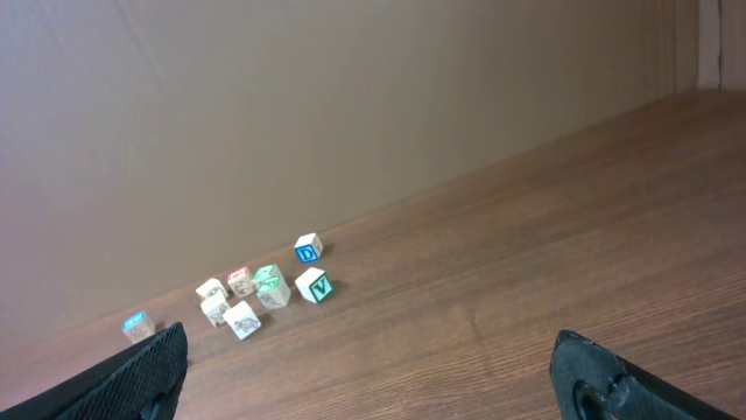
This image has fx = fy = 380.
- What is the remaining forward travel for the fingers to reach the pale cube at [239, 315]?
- 0.283 metres
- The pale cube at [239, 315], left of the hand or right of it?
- left
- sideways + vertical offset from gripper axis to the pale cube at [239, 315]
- left 0.157 metres / down 0.231 metres
